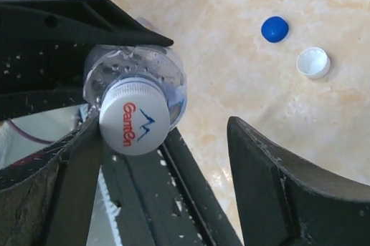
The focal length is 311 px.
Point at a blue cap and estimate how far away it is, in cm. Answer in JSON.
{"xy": [275, 30], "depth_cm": 36.0}
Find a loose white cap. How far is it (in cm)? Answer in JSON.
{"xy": [312, 63], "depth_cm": 32.5}
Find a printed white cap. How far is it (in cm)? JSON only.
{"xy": [134, 118], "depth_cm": 13.6}
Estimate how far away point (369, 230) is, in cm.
5.0
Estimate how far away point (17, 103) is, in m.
0.211
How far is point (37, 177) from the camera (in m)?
0.077
